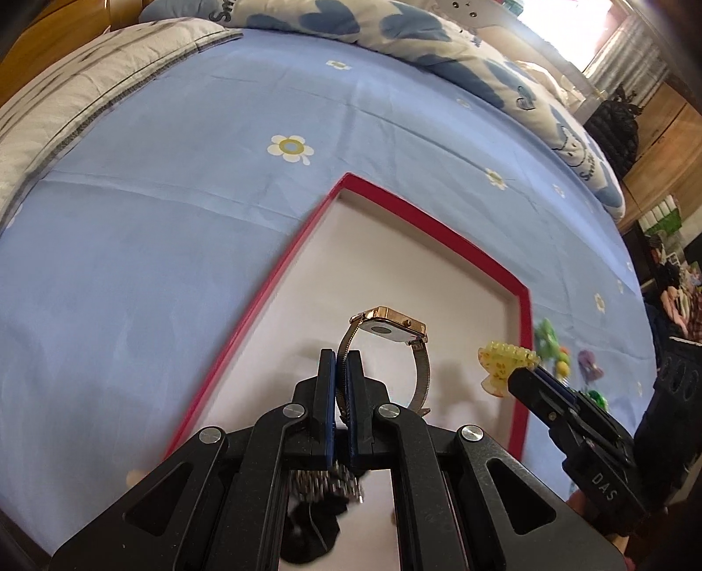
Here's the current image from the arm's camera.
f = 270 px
Between point (252, 167) and point (266, 115), what's closest to the camera?
Point (252, 167) is closer to the camera.
Distance of point (292, 232) from the lens? Measure in m.
It's 0.198 m away.
From this vantage point, how far off is point (392, 114)? Measure in m.
0.335 m or so.
Looking at this photo, what's the depth of point (330, 435)? Measure in m.
0.071 m from the camera.
Am I right that point (319, 285) is closer to the camera than point (288, 113), or not? Return a boolean.
True
